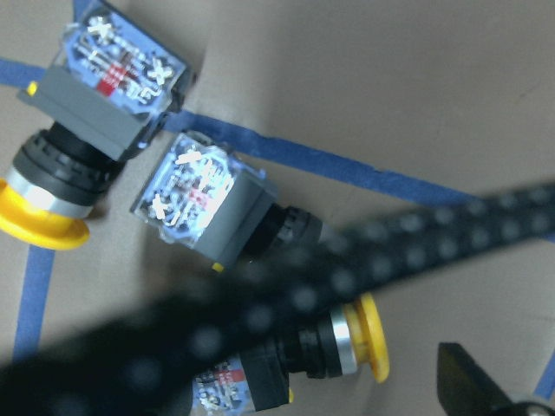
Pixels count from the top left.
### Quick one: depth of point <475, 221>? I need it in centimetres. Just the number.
17.7

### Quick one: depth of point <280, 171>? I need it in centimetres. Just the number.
16.5

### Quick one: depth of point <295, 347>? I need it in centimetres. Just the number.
15.2

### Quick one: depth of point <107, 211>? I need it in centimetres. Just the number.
16.4

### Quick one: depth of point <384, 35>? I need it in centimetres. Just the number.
15.6

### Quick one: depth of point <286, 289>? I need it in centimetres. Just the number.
14.3

